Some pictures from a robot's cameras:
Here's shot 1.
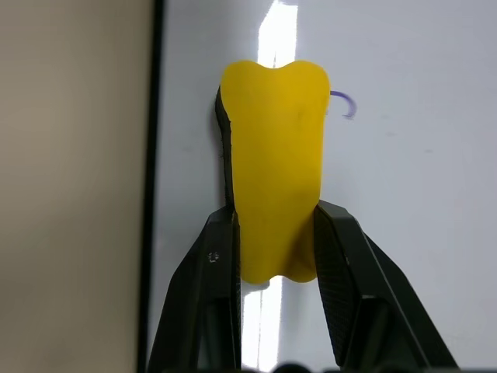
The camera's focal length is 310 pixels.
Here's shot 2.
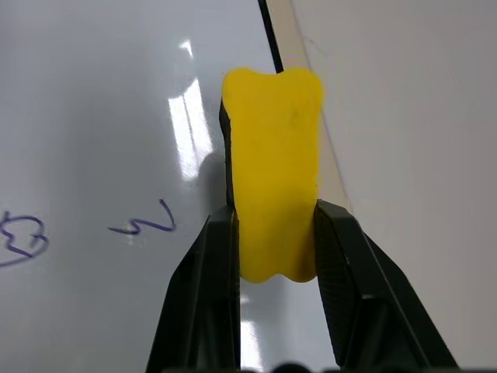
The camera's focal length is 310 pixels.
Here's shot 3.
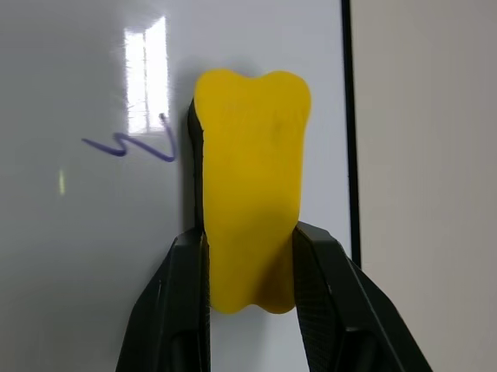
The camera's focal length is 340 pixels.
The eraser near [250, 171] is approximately 28 millimeters in width.
